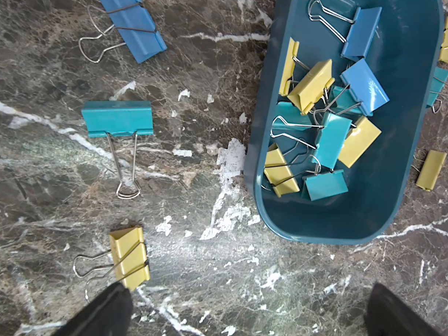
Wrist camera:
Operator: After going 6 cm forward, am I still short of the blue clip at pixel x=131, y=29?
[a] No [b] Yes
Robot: b
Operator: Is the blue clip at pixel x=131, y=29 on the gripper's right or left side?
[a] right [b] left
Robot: b
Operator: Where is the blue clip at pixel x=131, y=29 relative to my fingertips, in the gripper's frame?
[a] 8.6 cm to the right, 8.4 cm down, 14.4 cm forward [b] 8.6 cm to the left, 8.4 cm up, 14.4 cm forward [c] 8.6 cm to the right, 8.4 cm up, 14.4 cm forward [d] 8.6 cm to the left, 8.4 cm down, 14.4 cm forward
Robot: b
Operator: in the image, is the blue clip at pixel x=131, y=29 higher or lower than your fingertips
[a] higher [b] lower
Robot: a
